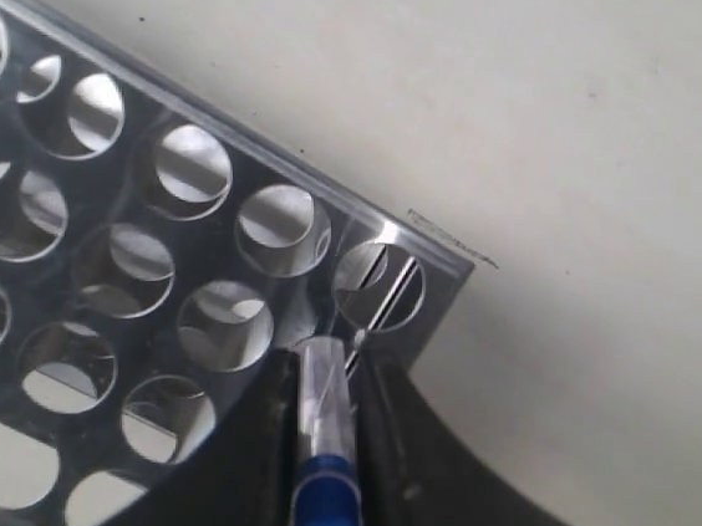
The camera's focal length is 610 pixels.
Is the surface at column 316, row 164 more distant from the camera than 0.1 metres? yes
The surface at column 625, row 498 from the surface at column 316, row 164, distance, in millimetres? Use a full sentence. The distance from the surface at column 625, row 498 to the surface at column 316, row 164 is 192 millimetres.
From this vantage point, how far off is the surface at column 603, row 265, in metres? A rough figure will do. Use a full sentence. The surface at column 603, row 265 has a depth from the camera of 0.25 metres.
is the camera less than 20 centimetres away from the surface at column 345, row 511 yes
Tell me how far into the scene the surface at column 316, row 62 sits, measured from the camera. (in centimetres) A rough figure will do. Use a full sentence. The depth of the surface at column 316, row 62 is 22 centimetres.
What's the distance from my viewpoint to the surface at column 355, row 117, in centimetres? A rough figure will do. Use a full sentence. The surface at column 355, row 117 has a depth from the camera of 23 centimetres.
